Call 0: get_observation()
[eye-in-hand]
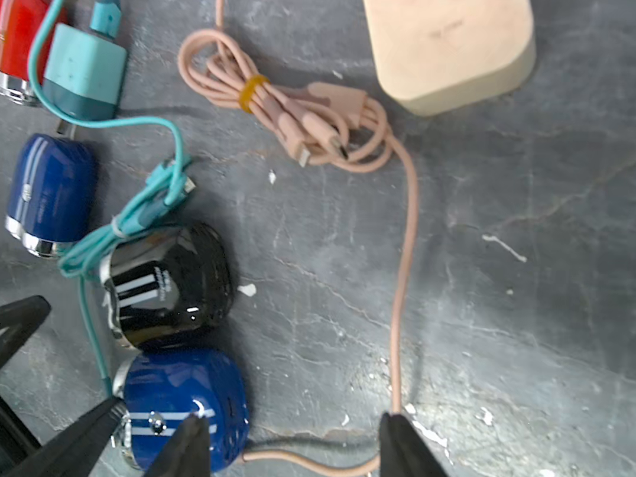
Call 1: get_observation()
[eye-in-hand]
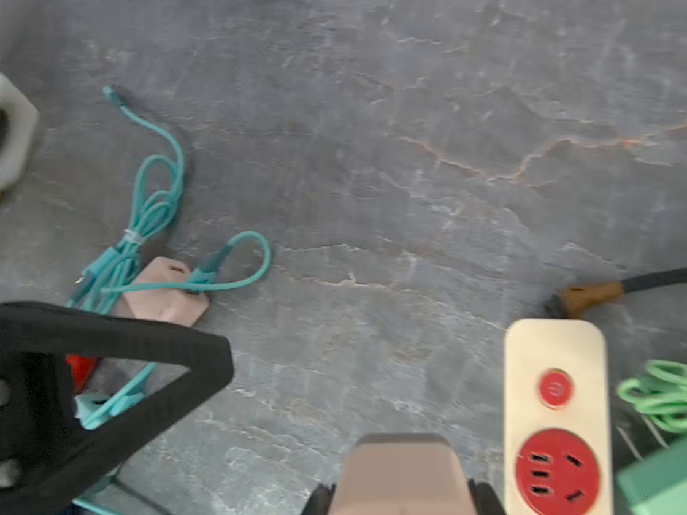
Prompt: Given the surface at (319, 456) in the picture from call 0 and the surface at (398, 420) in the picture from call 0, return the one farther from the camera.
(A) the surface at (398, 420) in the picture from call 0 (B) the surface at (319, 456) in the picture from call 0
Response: B

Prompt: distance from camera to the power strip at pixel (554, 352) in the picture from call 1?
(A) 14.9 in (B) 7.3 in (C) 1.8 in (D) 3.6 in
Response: B

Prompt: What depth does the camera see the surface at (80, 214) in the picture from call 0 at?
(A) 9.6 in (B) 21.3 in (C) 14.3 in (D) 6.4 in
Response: A

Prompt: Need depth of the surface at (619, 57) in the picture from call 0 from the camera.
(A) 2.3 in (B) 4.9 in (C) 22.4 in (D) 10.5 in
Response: B

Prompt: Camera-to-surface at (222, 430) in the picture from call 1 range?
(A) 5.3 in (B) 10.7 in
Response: B

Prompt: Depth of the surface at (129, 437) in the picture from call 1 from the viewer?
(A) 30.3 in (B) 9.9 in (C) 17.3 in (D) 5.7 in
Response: D

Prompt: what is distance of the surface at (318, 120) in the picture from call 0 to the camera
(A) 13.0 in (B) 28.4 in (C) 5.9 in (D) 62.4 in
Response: C

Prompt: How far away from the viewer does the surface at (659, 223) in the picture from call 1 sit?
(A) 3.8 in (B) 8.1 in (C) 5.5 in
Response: B

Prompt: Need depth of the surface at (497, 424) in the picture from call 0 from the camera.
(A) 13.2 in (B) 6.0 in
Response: B

